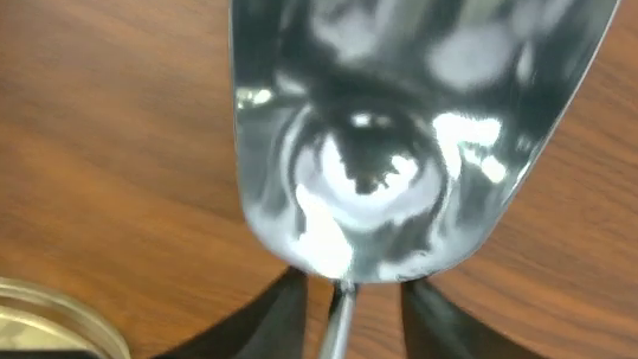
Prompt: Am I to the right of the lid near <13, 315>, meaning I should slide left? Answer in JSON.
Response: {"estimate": true}

